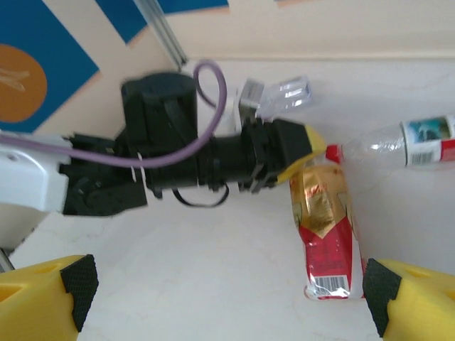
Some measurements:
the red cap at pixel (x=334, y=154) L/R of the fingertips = right
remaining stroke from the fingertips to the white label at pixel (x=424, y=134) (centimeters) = 25.6
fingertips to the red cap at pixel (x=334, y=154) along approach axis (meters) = 0.304
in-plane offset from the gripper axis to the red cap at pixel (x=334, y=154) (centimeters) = 15.3 to the right, 8.9 down
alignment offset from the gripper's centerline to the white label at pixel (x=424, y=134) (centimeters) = 23.9 to the right, 4.1 down
